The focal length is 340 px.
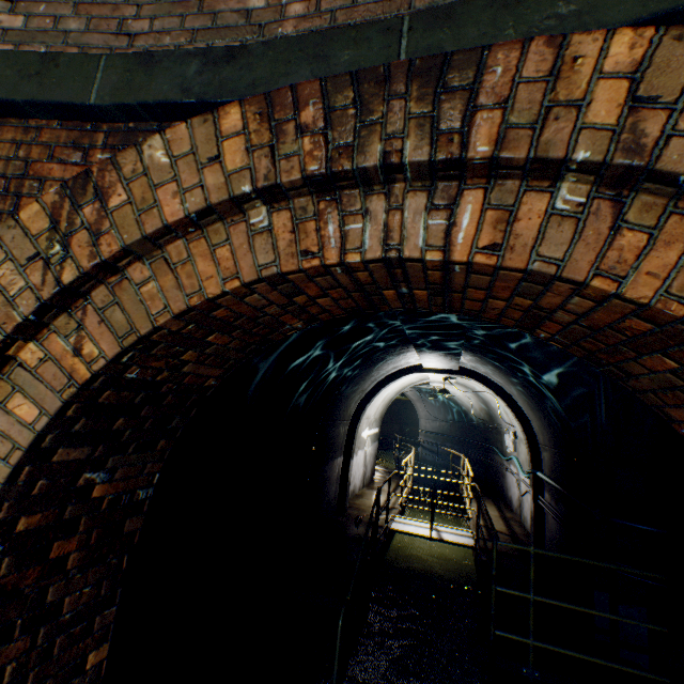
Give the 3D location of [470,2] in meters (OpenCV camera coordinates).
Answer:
(0.46, -1.21, 1.22)

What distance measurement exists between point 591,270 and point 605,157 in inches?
12.3

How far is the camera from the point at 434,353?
250 inches

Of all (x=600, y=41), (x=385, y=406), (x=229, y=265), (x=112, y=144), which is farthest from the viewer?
(x=385, y=406)

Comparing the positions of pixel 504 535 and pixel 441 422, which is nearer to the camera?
pixel 504 535

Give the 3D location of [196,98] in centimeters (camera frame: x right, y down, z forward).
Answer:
(-63, -104, 147)

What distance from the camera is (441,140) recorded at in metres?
1.13

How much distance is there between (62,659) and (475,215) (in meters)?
2.89

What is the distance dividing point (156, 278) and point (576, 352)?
1.92 meters

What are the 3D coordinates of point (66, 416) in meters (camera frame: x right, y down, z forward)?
(-1.20, 0.32, 1.49)

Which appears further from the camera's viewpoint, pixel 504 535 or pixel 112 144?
pixel 504 535

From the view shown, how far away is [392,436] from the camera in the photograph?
29281mm

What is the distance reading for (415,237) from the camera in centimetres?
125

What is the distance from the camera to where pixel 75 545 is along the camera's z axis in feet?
5.78

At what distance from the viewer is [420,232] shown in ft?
4.09

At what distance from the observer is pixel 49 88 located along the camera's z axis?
1.58 metres

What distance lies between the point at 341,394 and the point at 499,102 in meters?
6.38

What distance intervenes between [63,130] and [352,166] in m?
1.51

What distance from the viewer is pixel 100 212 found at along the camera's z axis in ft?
4.58

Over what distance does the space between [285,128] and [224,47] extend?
1.94 ft

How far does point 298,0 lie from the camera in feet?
5.27

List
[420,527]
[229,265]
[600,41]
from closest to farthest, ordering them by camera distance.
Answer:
1. [600,41]
2. [229,265]
3. [420,527]

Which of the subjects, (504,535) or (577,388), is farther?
(504,535)
